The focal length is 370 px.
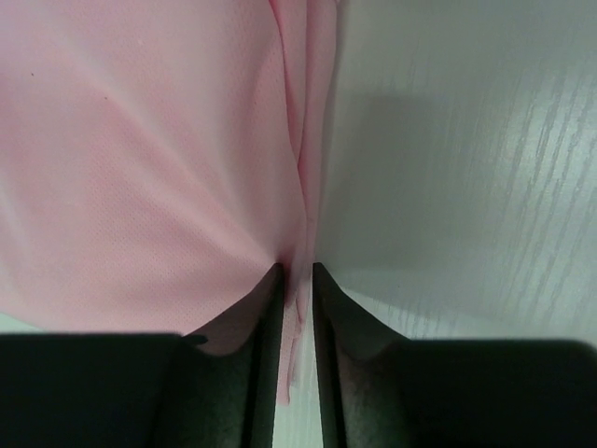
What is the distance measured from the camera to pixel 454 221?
0.416 ft

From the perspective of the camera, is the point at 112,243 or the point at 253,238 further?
the point at 112,243

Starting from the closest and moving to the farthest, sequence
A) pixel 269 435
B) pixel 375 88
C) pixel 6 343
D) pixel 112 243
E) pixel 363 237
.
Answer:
pixel 6 343
pixel 269 435
pixel 375 88
pixel 363 237
pixel 112 243

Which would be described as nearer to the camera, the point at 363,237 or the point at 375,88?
the point at 375,88

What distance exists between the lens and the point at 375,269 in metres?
0.145

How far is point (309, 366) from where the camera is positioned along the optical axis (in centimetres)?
17.5

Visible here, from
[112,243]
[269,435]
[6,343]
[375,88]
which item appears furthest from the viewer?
[112,243]

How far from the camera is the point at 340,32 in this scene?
119mm

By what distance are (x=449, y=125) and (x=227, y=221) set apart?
0.287ft

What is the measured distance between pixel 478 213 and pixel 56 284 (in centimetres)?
19.8

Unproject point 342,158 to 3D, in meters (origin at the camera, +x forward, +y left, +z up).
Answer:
(0.134, -0.016, 0.026)

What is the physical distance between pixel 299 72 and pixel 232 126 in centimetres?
2.9

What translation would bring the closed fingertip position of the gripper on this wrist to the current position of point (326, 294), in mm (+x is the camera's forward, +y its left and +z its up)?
(-42, -9, -2)

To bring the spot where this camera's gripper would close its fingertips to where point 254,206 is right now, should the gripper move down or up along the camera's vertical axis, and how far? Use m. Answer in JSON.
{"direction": "up", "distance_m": 0.026}

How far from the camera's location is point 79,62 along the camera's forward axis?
5.56 inches

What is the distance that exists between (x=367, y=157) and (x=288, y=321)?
0.078 metres

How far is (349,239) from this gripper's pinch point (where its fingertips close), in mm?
25

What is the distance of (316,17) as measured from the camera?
0.113 metres

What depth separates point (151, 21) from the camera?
0.127 m

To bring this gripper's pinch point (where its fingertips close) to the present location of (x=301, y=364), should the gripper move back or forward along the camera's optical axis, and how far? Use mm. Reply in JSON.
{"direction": "forward", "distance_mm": 26}

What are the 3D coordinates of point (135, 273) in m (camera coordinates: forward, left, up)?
(0.169, 0.076, -0.020)

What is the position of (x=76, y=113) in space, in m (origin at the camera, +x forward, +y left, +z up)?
(0.151, 0.093, 0.048)

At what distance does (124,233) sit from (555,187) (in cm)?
16.7

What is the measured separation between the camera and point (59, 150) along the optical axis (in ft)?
0.525

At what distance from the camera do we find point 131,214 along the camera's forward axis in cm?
15.8

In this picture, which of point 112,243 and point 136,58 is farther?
point 112,243

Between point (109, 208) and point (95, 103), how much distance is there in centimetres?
4.4
